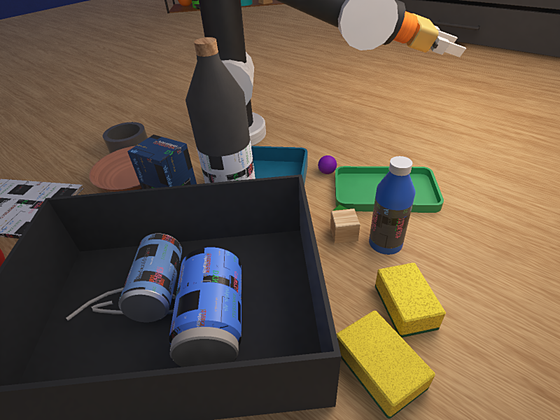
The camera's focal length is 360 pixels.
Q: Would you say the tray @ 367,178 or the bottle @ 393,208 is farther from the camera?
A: tray
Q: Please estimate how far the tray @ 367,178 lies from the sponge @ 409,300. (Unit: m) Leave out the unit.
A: 0.326
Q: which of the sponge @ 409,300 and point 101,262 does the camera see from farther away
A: point 101,262
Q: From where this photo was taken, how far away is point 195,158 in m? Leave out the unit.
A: 0.847
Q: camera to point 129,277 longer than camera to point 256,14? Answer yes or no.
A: no
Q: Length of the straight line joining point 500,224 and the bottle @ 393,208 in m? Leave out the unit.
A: 0.243
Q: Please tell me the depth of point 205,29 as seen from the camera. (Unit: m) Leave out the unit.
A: 0.732
